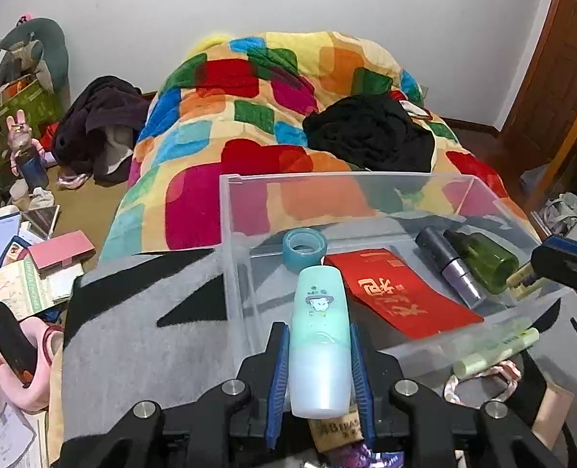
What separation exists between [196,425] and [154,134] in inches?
27.55

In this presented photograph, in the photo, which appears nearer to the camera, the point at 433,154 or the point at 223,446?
the point at 223,446

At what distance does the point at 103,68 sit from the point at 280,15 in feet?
3.28

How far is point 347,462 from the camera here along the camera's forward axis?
0.13 meters

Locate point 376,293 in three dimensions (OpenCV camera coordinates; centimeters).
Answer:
(5.5, 3.7, 18.0)

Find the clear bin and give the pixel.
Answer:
(350, 196)

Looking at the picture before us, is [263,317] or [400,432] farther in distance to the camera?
[263,317]

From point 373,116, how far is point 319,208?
521 millimetres

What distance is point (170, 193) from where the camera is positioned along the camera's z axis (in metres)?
0.41

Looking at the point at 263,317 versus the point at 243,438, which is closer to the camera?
the point at 243,438

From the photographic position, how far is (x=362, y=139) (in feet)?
2.05

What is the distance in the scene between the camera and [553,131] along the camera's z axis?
4.463 ft

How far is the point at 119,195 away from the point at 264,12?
122.5cm

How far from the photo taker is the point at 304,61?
2.414 ft

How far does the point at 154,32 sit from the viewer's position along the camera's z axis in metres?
1.19

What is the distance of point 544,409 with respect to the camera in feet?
0.46

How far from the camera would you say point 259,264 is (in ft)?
0.85

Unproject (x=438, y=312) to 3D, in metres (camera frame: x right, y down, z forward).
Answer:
(0.085, 0.044, 0.151)
